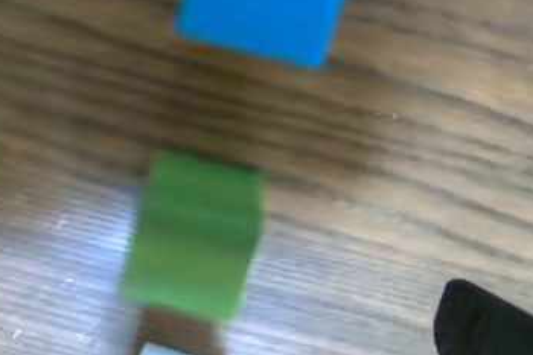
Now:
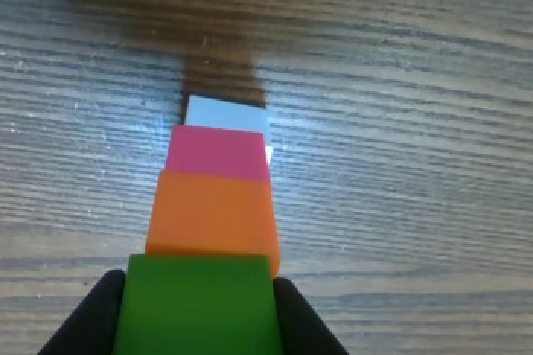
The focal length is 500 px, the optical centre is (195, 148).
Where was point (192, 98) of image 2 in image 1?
[147, 349]
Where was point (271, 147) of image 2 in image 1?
out of view
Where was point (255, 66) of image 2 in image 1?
[219, 324]
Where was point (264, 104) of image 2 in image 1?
out of view
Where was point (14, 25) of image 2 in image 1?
out of view
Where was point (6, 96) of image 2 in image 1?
out of view
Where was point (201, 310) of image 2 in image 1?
moved
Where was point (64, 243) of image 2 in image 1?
out of view
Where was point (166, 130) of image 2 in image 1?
out of view
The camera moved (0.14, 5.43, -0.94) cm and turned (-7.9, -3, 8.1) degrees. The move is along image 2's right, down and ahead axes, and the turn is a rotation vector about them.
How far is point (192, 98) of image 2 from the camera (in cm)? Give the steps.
In image 1: (147, 349)
Lens distortion: small
Without the rotation = (147, 349) rotated by (7.9, 3, -8.1) degrees = (198, 275)
Disparity in y = 275 - 98 = 177 px
Pixels from centre = 275 - 148 = 127 px
Depth = (focal length * move down - pixels from centre * move ahead) / disparity = (500 * 5.43 - 127 * (-0.94)) / 177 = (2715 - (-119.38)) / 177 = 2834.38 / 177 = 16.0 cm
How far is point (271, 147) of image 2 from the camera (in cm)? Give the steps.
In image 1: out of view, so can't triangulate
Estimated depth: about 17.0 cm
